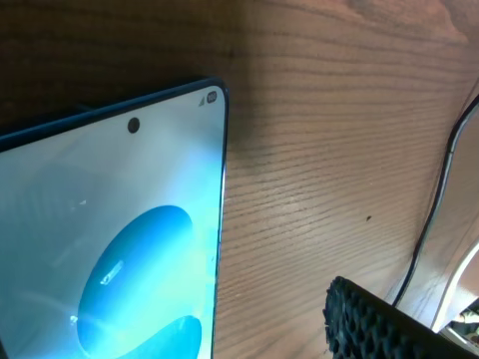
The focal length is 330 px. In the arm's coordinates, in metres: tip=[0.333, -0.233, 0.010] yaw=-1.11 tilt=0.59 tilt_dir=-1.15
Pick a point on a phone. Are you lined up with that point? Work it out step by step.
Phone: at (71, 202)
Where the gripper would land: (176, 280)
Error right in the picture ≈ -0.026 m
Error up in the picture ≈ 0.039 m
Picture right, in the arm's axes = (cos(yaw), sin(yaw)) = (cos(-1.11), sin(-1.11)) = (0.445, -0.896)
Picture up, in the arm's axes = (-sin(yaw), cos(yaw)) = (0.896, 0.445)
Move = error right × picture right + error up × picture up = -0.026 × (0.445, -0.896) + 0.039 × (0.896, 0.445) = (0.023, 0.041) m
New position = tip + move = (0.333, -0.233) + (0.023, 0.041) = (0.356, -0.192) m
Distance to move = √(0.023² + 0.041²) = 0.047 m
Lined up (within 0.02 m)? 0.047 ≥ 0.02, so no
